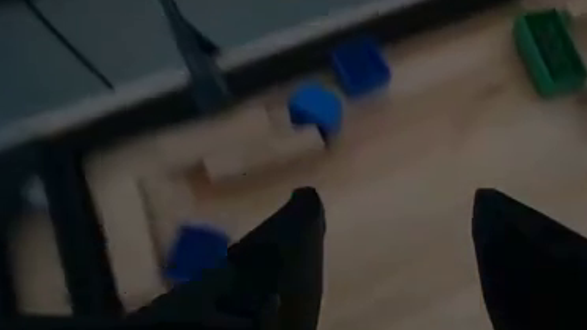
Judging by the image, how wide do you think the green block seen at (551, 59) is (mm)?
37 millimetres
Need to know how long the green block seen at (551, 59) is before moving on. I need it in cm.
6.4 centimetres
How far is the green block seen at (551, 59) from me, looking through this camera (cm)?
37.0 centimetres
